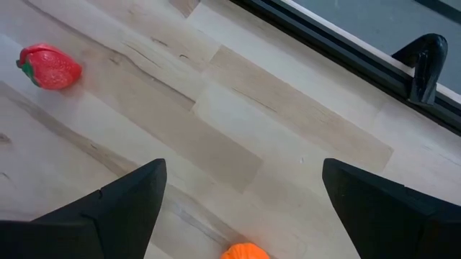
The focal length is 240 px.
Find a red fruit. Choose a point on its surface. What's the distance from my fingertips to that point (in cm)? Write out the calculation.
Where the fingertips would meet: pixel (252, 168), depth ≈ 10.9 cm
Red fruit: pixel (50, 67), depth ≈ 23.1 cm
Ahead = object depth - fingertip depth = 23.1 - 10.9 = 12.2 cm
Right of the fingertips ≈ -18.9 cm
Down from the fingertips ≈ -7.9 cm
Distance = √(ahead² + right² + down²) = √(12.2² + (-18.9)² + (-7.9)²) = 23.8 cm
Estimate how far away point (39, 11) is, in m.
0.280
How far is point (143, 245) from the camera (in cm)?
8.2
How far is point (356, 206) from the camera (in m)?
0.088
